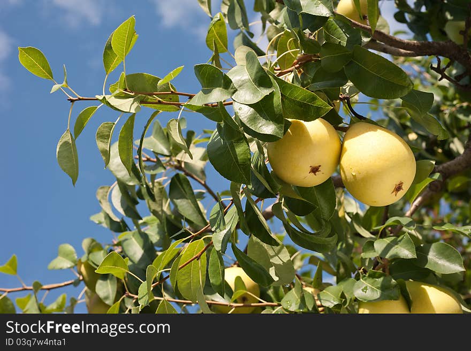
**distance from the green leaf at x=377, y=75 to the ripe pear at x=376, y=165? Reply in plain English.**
The 3D distance between the green leaf at x=377, y=75 and the ripe pear at x=376, y=165 comes to 8.2 centimetres.

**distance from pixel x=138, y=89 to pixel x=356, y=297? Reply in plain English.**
The 3D distance between pixel x=138, y=89 and pixel x=356, y=297 comes to 33.6 centimetres.

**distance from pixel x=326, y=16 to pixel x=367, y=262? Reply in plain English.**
The 3D distance between pixel x=326, y=16 and pixel x=367, y=262 comes to 29.6 centimetres.

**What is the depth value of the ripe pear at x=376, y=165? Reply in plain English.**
The camera's distance to the ripe pear at x=376, y=165 comes out to 64.8 centimetres.

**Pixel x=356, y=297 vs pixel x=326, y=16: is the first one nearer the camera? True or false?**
False.

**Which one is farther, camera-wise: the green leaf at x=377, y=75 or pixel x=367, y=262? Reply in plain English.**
Of the two, the green leaf at x=377, y=75 and pixel x=367, y=262, the farther is pixel x=367, y=262.

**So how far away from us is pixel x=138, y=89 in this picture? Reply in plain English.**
The estimated depth of pixel x=138, y=89 from the camera is 66.8 centimetres.

